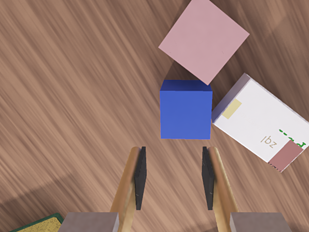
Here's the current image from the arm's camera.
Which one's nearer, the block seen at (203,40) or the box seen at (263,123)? The block
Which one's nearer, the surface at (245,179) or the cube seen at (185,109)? The cube seen at (185,109)
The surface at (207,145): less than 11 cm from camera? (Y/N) N
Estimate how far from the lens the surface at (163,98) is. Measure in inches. Around 7.8 in
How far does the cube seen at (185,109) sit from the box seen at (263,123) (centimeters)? Around 6.6 cm
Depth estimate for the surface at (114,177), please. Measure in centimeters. Around 27.2 cm
